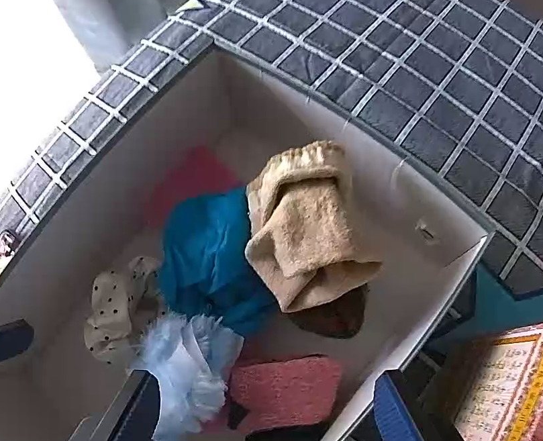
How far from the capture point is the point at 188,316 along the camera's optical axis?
0.795 ft

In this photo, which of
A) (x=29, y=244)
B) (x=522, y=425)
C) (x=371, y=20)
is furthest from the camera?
(x=371, y=20)

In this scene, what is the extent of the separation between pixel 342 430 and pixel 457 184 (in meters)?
0.211

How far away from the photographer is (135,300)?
249mm

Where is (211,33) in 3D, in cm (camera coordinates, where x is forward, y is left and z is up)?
(36.9, 5.7, 18.2)

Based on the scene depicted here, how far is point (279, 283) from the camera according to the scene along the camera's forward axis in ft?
0.708

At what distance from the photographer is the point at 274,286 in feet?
0.716

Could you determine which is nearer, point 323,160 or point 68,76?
point 323,160

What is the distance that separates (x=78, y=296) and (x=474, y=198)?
31.7cm

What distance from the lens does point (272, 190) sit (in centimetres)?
20.6

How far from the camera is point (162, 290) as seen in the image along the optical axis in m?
0.242

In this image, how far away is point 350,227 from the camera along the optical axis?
0.188 meters

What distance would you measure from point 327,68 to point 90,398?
1.096ft

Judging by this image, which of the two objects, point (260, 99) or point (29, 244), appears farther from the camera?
point (260, 99)

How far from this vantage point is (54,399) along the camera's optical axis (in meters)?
0.272

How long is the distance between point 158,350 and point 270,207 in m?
0.100

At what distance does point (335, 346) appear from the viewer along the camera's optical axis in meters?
0.272

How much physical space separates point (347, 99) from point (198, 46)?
0.149 m

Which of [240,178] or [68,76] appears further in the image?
[68,76]

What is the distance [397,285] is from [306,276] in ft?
0.338

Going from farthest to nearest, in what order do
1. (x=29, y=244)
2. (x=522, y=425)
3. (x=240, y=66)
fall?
(x=240, y=66) → (x=29, y=244) → (x=522, y=425)

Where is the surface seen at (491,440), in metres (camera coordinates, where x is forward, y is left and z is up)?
(0.140, -0.095, -0.091)

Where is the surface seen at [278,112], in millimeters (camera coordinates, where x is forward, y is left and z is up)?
(272, -5, 73)
